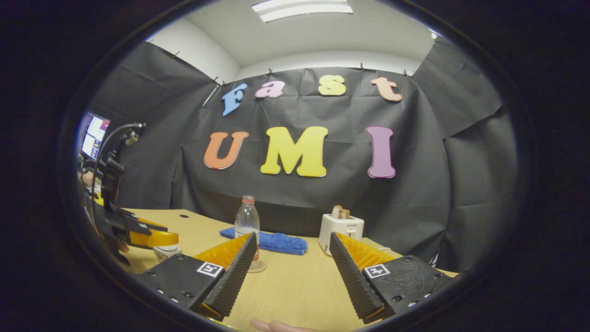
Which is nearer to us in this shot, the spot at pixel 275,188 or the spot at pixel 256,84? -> spot at pixel 275,188
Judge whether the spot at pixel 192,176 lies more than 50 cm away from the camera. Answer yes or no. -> yes
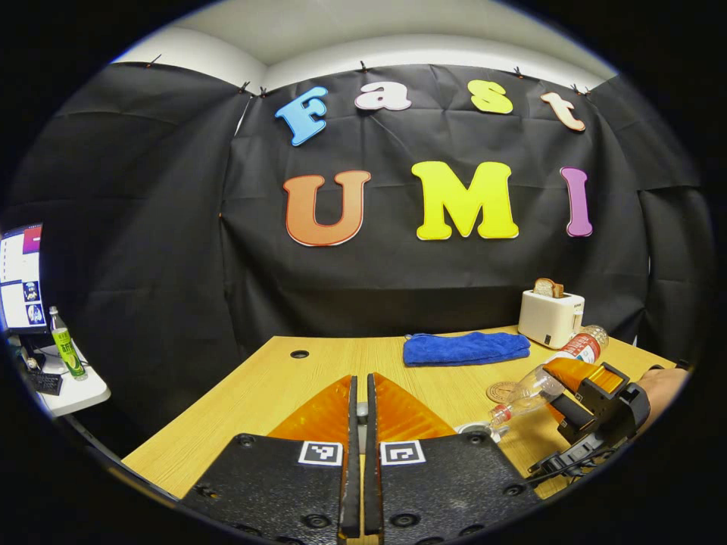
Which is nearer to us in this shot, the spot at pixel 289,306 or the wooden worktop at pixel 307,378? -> wooden worktop at pixel 307,378
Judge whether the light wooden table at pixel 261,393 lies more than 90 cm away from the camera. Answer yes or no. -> no
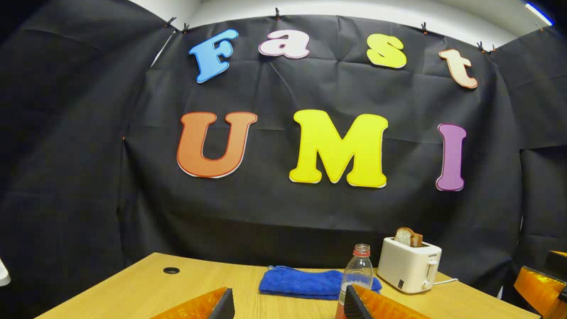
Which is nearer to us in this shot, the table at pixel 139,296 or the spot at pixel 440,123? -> table at pixel 139,296
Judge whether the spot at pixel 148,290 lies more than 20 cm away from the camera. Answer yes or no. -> yes
